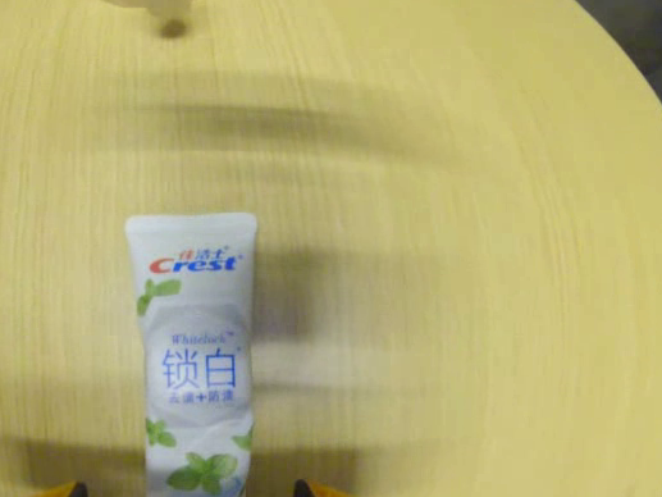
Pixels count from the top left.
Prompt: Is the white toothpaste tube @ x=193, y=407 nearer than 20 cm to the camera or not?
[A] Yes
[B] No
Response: [A] Yes

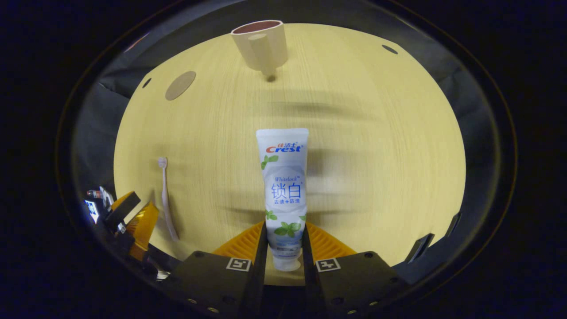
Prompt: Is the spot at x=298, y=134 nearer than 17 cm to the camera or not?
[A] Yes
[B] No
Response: [A] Yes

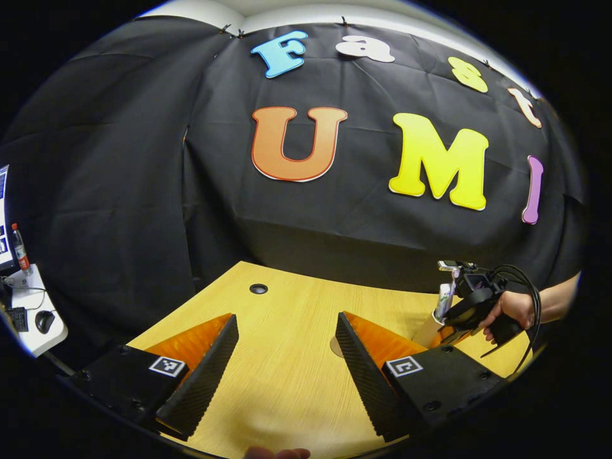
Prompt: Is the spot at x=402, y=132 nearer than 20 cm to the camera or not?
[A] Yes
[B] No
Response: [B] No

